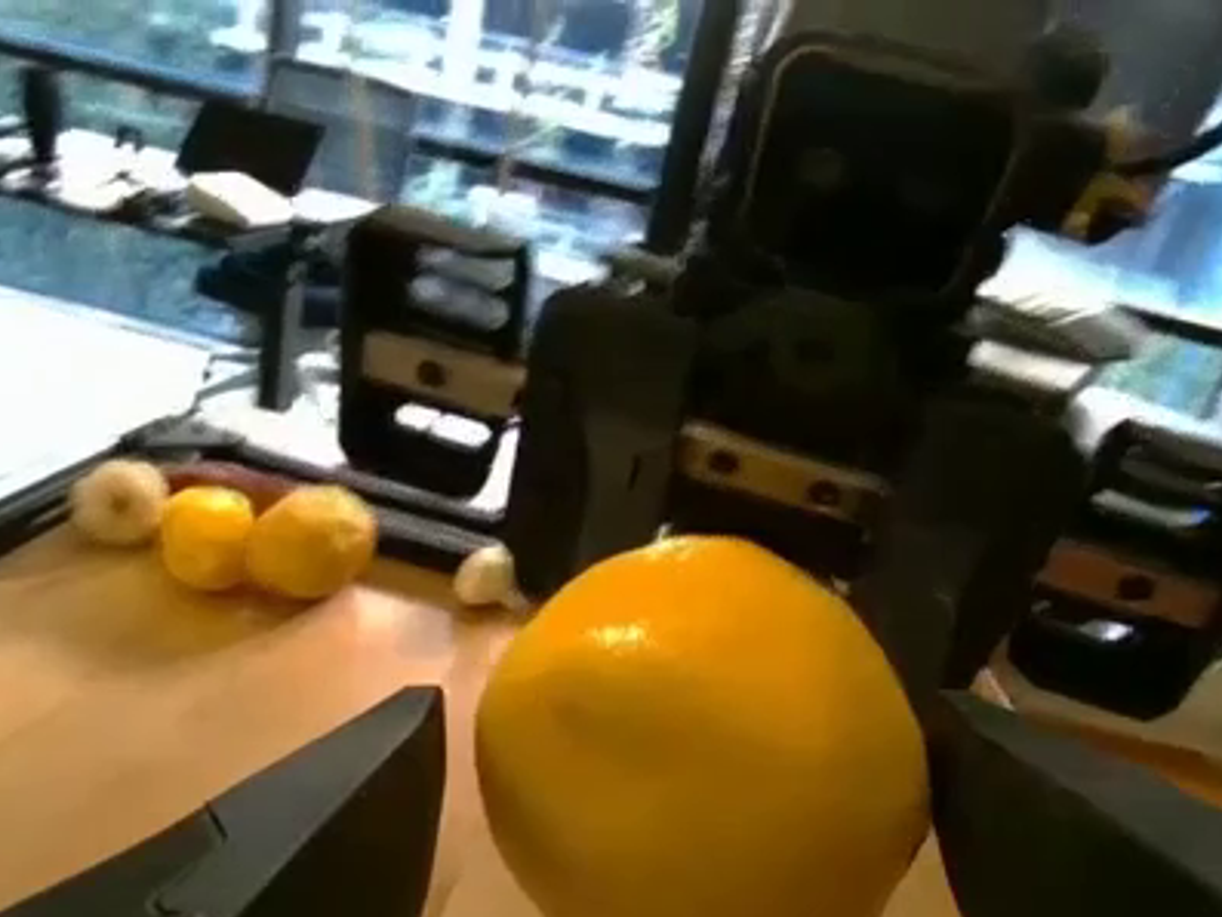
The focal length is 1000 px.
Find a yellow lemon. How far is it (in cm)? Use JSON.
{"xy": [312, 549], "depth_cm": 52.8}
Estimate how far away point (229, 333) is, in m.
3.341
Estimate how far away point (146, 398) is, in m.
3.065
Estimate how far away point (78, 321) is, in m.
3.472
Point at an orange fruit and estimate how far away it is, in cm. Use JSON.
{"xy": [700, 736], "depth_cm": 9.5}
